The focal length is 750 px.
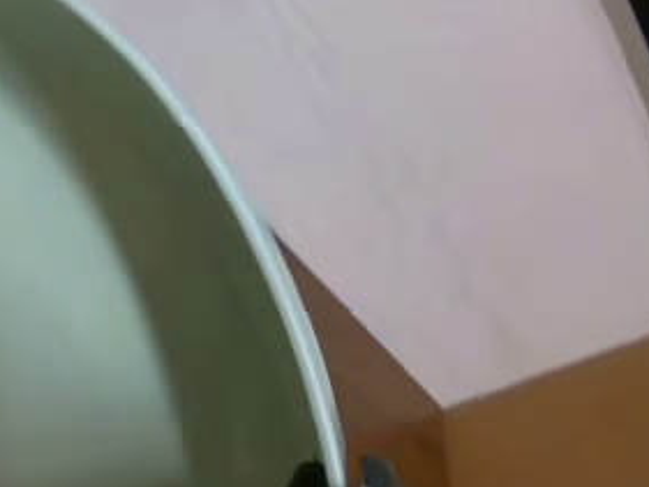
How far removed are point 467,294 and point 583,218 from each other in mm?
147

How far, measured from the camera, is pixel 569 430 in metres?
0.834

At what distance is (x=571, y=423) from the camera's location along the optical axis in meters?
0.836

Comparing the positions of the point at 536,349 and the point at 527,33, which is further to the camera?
the point at 536,349

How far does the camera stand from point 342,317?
2.661 feet

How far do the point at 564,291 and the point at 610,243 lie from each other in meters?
0.077

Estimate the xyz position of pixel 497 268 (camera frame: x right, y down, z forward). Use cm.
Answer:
(18.1, 2.7, 78.4)

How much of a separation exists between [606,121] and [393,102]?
0.192 metres

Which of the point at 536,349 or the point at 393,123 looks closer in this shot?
the point at 393,123

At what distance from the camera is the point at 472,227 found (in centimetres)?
74.4

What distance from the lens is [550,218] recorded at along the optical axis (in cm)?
73.7

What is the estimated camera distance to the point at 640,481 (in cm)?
75.8

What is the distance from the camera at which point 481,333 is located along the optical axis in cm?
85.3

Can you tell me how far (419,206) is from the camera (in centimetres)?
72.8

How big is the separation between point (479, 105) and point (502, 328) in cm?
30.1

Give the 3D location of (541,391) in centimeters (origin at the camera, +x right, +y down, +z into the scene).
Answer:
(25.5, 17.4, 87.9)

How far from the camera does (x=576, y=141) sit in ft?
2.217

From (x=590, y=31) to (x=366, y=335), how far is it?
15.75 inches

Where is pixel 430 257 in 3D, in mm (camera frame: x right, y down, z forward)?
(109, 14, 774)

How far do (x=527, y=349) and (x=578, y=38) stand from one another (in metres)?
0.395
